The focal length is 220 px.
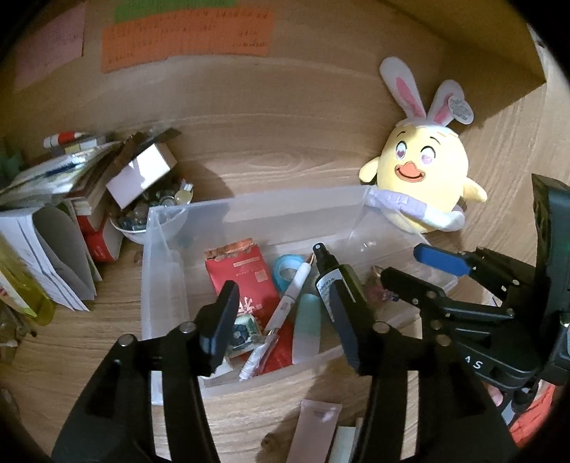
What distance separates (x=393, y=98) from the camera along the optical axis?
282mm

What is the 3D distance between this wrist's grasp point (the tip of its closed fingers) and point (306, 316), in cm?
7.1

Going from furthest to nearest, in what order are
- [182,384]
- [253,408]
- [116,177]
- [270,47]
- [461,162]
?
[461,162], [270,47], [116,177], [253,408], [182,384]

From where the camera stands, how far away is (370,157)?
35.7 centimetres

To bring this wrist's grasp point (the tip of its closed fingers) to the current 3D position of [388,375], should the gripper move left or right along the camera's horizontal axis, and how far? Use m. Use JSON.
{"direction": "right", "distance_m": 0.032}

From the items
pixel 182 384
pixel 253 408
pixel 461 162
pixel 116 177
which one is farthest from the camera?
pixel 461 162

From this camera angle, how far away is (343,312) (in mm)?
93

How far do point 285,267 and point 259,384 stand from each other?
13.3 cm

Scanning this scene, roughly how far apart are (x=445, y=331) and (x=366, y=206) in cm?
21.0

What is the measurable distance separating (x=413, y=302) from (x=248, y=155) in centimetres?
26.3

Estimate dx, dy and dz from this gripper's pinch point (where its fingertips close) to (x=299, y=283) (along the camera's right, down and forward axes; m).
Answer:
(0.013, 0.012, 0.059)

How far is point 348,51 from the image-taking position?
217 mm

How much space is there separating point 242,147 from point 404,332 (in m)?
0.304

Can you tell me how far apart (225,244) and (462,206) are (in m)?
0.384

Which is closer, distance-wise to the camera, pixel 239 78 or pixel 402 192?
pixel 239 78

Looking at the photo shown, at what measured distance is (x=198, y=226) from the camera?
0.664 ft

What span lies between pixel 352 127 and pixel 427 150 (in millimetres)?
124

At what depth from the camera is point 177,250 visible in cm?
21.3

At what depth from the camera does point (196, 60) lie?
0.179 metres

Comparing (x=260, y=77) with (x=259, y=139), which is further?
(x=259, y=139)

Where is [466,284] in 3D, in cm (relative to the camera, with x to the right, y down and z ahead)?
(28.5, 8.6, 24.7)

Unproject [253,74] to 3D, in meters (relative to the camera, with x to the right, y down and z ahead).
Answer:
(-0.038, -0.188, 0.214)

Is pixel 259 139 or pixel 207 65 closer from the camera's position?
pixel 207 65

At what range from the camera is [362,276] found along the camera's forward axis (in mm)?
247

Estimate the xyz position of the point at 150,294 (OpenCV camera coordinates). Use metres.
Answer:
(-0.087, 0.041, 0.118)

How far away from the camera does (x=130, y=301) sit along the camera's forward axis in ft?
0.591

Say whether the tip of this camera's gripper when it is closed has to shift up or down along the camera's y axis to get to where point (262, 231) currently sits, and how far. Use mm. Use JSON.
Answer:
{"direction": "up", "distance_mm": 33}
